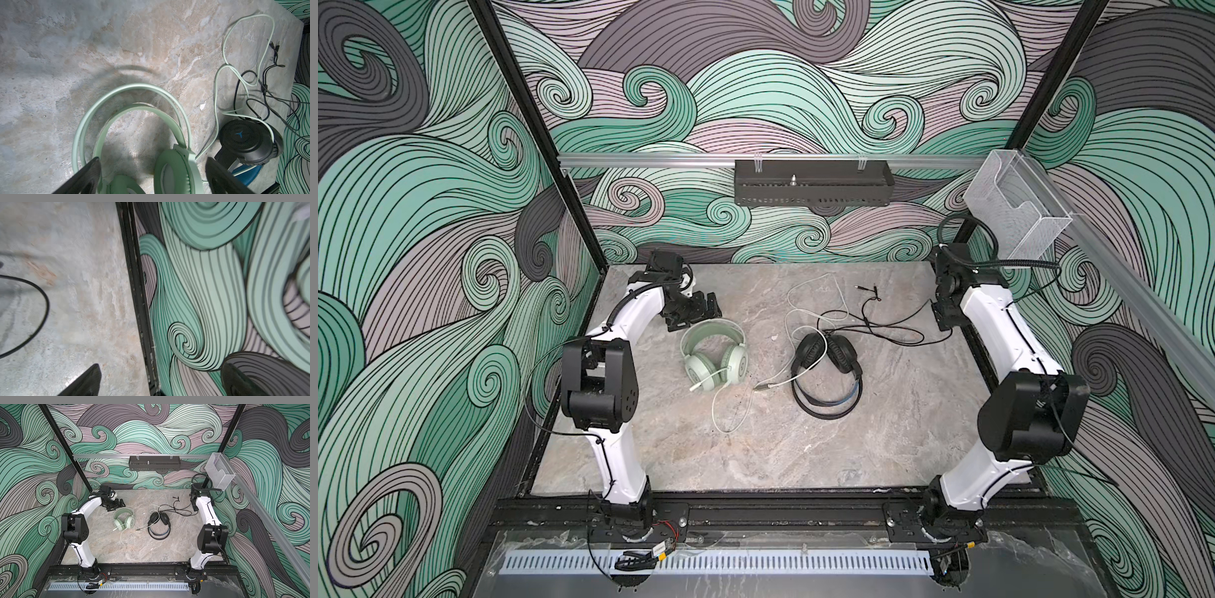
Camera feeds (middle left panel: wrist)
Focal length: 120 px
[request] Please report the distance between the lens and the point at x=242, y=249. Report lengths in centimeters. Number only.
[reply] 17.9
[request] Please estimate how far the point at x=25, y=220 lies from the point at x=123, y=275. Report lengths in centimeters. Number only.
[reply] 16.4
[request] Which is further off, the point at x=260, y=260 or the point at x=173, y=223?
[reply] point at x=173, y=223
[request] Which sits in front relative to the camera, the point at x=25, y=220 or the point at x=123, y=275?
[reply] point at x=25, y=220
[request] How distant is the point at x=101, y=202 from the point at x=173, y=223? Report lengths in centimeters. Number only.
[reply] 15.1
